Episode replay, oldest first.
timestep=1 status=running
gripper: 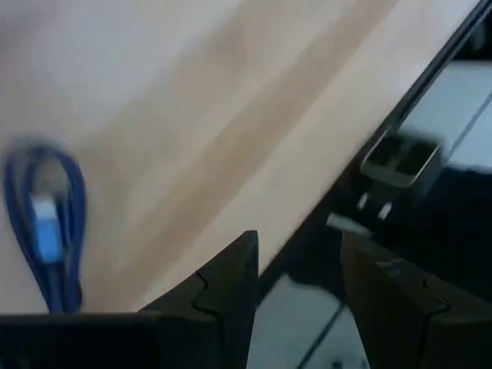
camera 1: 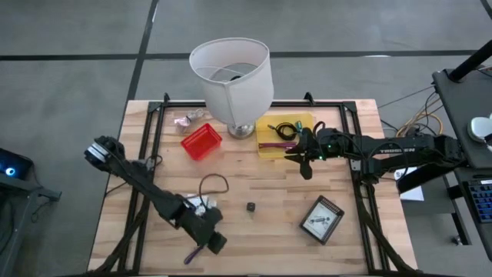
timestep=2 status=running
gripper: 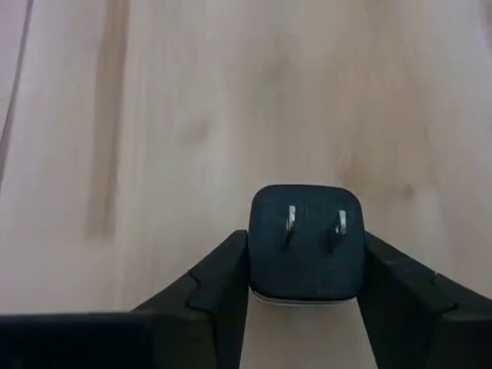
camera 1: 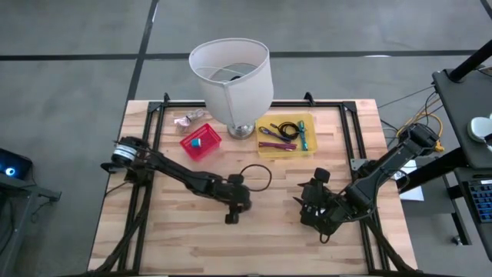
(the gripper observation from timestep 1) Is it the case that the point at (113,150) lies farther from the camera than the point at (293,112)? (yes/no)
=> no
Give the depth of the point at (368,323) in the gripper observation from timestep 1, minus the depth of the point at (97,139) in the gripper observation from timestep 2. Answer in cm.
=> -5.9 centimeters
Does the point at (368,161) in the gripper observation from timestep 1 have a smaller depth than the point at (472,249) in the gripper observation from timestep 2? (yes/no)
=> no
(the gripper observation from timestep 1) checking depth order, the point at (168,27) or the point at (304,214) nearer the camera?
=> the point at (168,27)
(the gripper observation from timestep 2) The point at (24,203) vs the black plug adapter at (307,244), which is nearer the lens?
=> the black plug adapter at (307,244)
